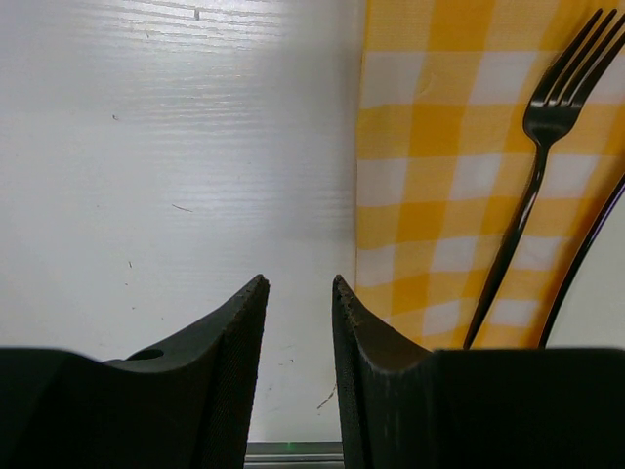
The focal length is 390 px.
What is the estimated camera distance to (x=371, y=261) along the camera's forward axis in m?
0.22

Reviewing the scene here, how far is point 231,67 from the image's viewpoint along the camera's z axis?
0.18 metres

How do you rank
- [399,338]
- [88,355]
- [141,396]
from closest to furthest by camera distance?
[141,396], [399,338], [88,355]

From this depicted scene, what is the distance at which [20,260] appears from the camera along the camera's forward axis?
238 mm

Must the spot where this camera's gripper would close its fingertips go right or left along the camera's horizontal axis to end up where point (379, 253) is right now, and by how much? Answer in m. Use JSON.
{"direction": "right", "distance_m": 0.044}

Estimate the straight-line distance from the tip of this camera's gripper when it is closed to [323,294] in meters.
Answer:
0.11

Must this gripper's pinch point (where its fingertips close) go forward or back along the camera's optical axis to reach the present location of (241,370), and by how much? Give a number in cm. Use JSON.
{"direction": "back", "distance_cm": 5.0}

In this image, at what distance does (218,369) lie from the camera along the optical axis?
0.08 m

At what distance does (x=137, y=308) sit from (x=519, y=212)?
0.814 ft

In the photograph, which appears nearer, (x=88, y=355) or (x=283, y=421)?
(x=88, y=355)

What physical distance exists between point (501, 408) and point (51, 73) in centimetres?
22.3

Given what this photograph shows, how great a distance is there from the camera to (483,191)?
8.18 inches

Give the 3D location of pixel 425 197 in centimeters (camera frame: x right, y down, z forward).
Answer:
(6.0, -2.1, 20.5)

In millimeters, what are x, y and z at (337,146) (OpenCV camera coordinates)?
(13, -48, 200)

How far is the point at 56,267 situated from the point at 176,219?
0.09m

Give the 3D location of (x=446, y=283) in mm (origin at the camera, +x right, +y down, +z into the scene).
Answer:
(84, 29, 241)

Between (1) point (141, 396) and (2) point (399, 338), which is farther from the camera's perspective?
(2) point (399, 338)

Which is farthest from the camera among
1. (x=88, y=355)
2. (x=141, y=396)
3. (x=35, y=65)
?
(x=88, y=355)

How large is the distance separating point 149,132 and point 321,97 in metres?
0.09

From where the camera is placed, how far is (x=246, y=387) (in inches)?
4.26

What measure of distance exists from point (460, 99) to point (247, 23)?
0.10 meters

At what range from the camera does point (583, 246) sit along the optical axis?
218mm

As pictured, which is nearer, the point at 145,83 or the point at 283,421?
the point at 145,83

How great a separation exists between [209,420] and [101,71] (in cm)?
17.6

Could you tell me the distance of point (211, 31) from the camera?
0.560ft

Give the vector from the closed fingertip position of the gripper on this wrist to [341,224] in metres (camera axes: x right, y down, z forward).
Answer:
(0.023, -0.025, 0.076)

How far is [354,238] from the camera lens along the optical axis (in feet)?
0.76
